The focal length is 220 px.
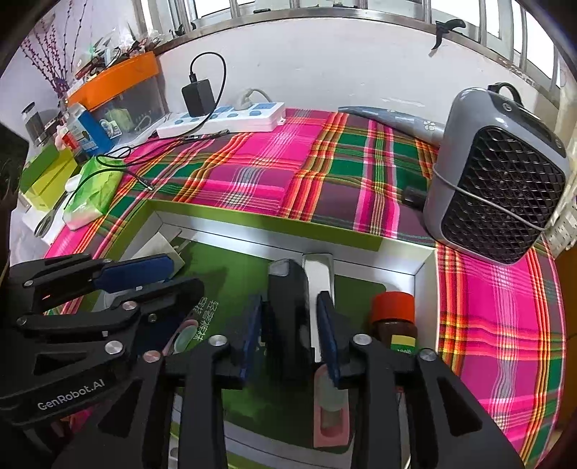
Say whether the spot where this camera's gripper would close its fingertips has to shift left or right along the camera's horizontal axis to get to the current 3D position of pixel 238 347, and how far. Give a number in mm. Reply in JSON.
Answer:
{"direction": "left", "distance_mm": 19}

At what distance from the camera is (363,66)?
1.092 ft

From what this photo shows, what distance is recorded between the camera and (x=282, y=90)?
425 mm

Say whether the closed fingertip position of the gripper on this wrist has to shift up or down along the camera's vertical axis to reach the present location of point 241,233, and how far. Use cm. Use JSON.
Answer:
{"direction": "up", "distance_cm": 4.3}

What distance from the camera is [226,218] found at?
16.1 centimetres

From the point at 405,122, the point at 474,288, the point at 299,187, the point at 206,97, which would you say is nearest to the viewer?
the point at 474,288

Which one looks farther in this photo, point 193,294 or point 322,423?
point 193,294

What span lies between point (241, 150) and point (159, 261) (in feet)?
0.650

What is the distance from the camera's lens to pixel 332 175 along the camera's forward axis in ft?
0.694

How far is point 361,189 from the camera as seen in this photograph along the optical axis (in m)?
0.196

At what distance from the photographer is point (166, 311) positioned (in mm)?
94

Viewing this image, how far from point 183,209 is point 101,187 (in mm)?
199

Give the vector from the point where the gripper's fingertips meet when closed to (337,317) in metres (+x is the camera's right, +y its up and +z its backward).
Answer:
(0.022, 0.003, 0.035)

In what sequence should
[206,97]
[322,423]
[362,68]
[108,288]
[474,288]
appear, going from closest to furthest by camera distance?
[322,423] → [108,288] → [474,288] → [206,97] → [362,68]

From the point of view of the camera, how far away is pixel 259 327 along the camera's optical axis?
0.315 feet

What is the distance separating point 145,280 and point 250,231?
0.279ft

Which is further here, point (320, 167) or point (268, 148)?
point (268, 148)

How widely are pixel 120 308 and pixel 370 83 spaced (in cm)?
52.8

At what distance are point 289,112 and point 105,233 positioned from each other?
351 mm

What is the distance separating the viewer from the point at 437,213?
0.449 ft

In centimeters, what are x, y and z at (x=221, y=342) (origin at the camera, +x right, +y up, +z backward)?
(-2.5, -3.8, -7.5)

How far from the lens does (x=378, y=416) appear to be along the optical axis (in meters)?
0.042

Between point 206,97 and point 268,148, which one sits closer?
point 268,148

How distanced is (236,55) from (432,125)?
440 millimetres

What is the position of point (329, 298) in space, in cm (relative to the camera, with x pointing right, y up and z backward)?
(2.2, -2.9, -10.9)

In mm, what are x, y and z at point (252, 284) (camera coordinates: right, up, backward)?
(-25, -30, -154)

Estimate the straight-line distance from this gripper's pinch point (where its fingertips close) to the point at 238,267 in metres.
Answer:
0.054
